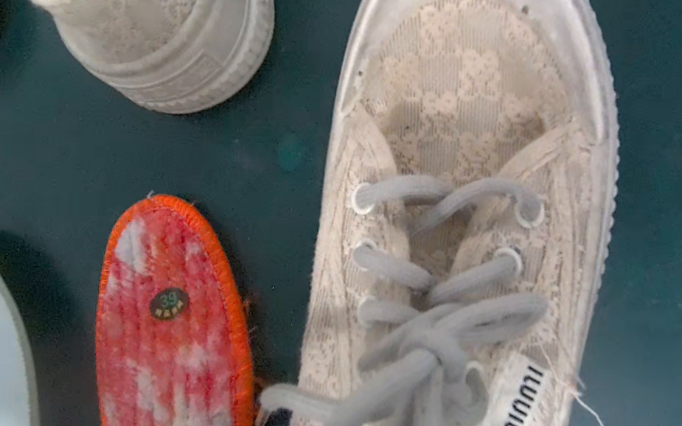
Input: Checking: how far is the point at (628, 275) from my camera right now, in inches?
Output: 7 inches
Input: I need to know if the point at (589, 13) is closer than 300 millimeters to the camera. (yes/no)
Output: Yes
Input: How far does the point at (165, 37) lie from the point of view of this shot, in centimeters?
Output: 18 centimeters
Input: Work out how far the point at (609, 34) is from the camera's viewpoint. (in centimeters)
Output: 18 centimeters
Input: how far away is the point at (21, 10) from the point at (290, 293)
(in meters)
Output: 0.20 meters
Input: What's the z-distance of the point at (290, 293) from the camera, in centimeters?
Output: 22 centimeters
